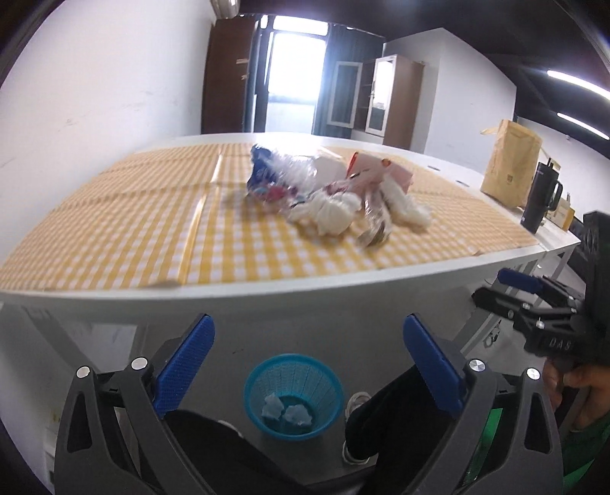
The point at <489, 345> sits 99.3cm from the camera.
The distance between the lens and the point at <425, 203> is 44.9cm.
As for the point at <403, 255> and the point at <291, 203>, the farther away is the point at <291, 203>.
The z-distance from the camera to the point at <234, 63> is 171.3cm.
The depth of the point at <373, 119> exceeds that of the point at <386, 273> by 229.6cm.
The distance of the point at <425, 203> from the point at <403, 255> is about 25.5cm.
